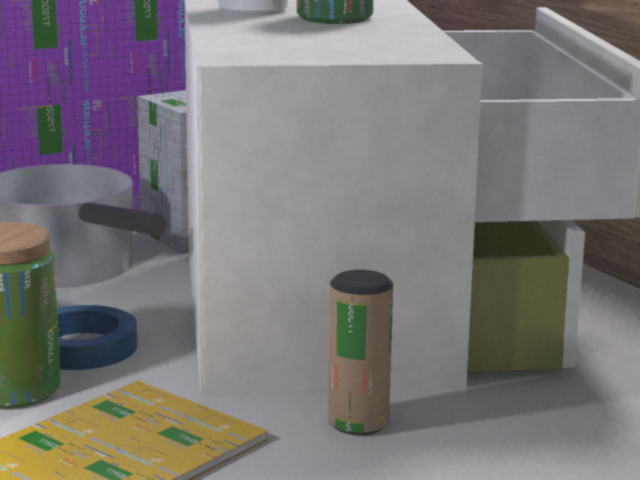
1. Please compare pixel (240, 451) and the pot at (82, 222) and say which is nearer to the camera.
Pixel (240, 451)
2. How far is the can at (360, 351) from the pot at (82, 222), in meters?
Approximately 0.5 metres
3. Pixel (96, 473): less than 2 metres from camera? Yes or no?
Yes
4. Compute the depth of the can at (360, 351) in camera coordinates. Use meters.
Approximately 1.2 metres
